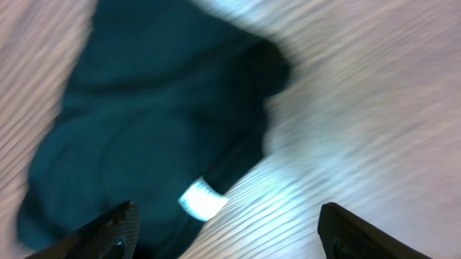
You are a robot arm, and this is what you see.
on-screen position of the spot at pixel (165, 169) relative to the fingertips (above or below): above
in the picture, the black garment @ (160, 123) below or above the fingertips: above
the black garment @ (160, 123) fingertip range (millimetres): 157
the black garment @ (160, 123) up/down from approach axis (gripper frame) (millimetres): down 20
